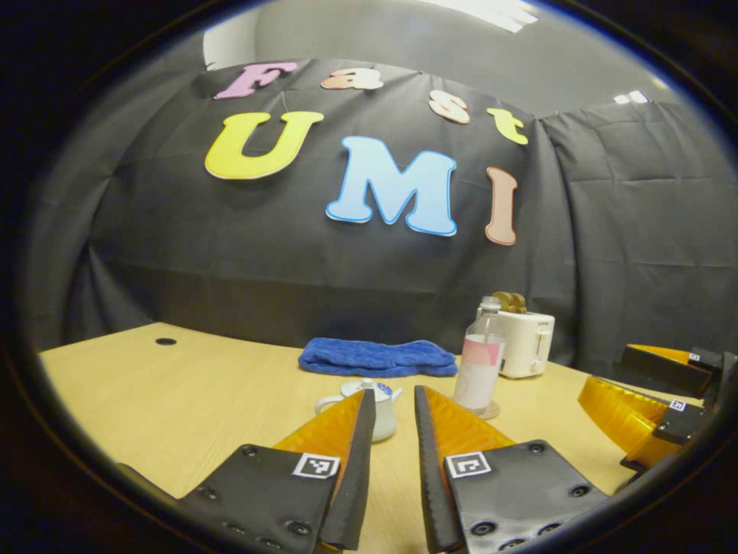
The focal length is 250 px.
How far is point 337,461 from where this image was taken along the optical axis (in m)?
0.062

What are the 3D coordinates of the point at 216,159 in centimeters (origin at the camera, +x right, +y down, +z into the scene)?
(-45.7, -39.0, 54.1)

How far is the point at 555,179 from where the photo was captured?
71.5cm

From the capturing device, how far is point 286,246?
60.5cm

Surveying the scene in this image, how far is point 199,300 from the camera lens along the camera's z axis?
22.19 inches

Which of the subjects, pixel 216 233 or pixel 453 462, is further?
pixel 216 233

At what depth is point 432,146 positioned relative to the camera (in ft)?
2.271

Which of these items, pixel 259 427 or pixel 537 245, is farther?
pixel 537 245

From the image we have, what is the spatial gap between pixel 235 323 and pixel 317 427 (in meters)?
0.603

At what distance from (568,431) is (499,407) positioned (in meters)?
0.133

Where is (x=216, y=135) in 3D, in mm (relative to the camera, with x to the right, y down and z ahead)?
(-513, -521, 557)

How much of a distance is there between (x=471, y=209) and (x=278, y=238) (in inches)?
22.65

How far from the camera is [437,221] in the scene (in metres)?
0.672

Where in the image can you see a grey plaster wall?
(392,42)

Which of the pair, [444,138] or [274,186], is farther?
[444,138]

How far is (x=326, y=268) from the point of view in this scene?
0.622 metres

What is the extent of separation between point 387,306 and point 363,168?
0.447 m

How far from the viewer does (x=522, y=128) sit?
76.6 cm
